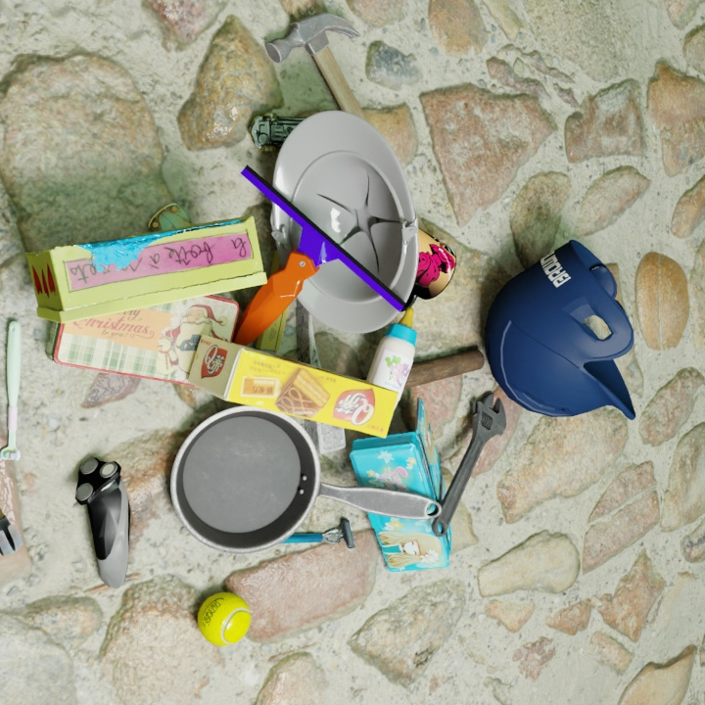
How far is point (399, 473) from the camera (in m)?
1.225
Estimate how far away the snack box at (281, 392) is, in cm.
108.0
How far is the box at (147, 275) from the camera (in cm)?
95.0
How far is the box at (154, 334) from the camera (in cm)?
104.4
